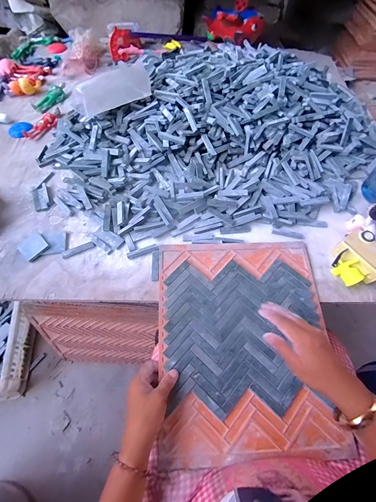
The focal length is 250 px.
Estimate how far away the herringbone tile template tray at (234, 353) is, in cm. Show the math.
Edges: (239, 243), (238, 461)
Actual size ≈ 39.0 cm
Size in pixels = √((239 - 238)² + (461 - 243)²) = 218 px
Distance from the camera = focal length × actual size / size in pixels = 250 × 39.0 / 218 = 44.7 cm
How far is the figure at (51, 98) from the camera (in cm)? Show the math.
Edges: (33, 108), (64, 85)
Actual size ≈ 12.0 cm
Size in pixels = √((64 - 33)² + (108 - 85)²) = 39 px
Distance from the camera = focal length × actual size / size in pixels = 250 × 12.0 / 39 = 76.9 cm
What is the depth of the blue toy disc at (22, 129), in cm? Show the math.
Edges: (8, 129), (31, 129)
Actual size ≈ 6.5 cm
Size in pixels = 31 - 8 = 23 px
Distance from the camera = focal length × actual size / size in pixels = 250 × 6.5 / 23 = 70.7 cm
